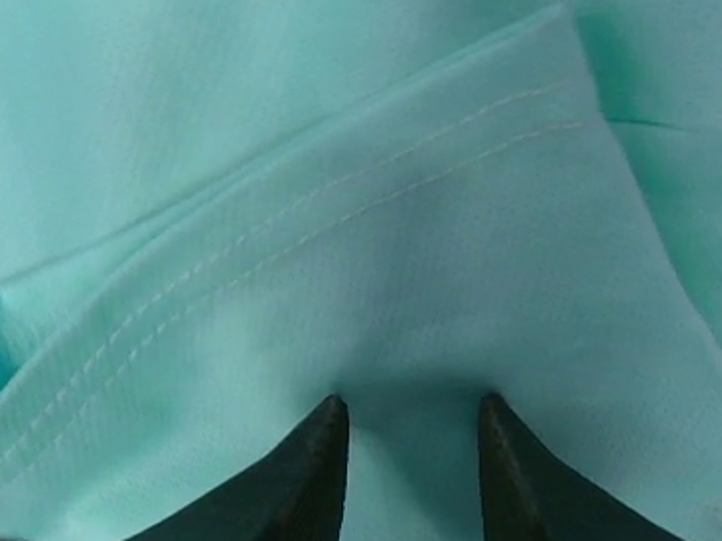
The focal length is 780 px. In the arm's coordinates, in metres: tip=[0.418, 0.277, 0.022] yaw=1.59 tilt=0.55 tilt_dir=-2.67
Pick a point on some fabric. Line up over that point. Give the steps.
Fabric: pixel (196, 133)
Spot straight below the gripper: (411, 410)
Gap right in the image ≈ -0.038 m
Gap up in the image ≈ 0.051 m
Image right, in the arm's axes = (cos(yaw), sin(yaw)) = (cos(1.59), sin(1.59)) = (-0.019, 1.000)
Image up, in the arm's axes = (-sin(yaw), cos(yaw)) = (-1.000, -0.019)
Move = gap right × image right + gap up × image up = -0.038 × (-0.019, 1.000) + 0.051 × (-1.000, -0.019) = (-0.050, -0.039) m
Goal = tip + move = (0.418, 0.277) + (-0.050, -0.039) = (0.368, 0.238) m
Length of the move = √((-0.050)² + (-0.039)²) = 0.063 m
Already lined up (within 0.02 m)? 0.063 ≥ 0.02, so no
